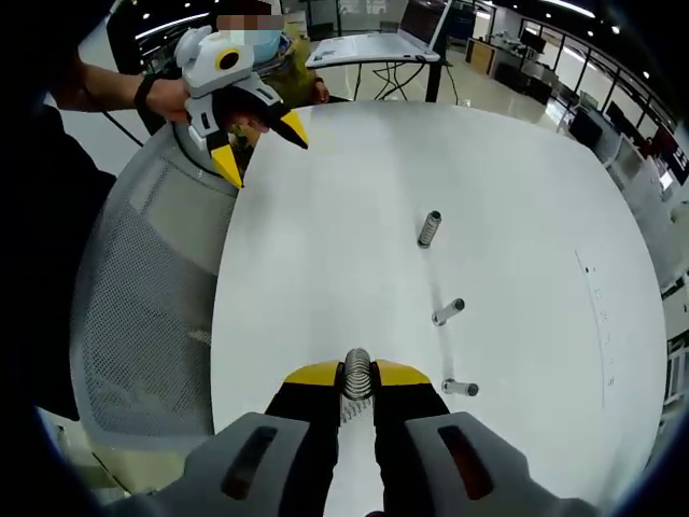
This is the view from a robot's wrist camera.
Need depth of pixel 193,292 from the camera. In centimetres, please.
Approximately 30.8 cm
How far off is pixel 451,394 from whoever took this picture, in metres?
Approximately 0.195 m
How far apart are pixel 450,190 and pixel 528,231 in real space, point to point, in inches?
Approximately 5.6 in
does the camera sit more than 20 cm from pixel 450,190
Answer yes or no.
Yes
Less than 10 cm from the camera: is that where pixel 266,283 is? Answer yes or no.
No
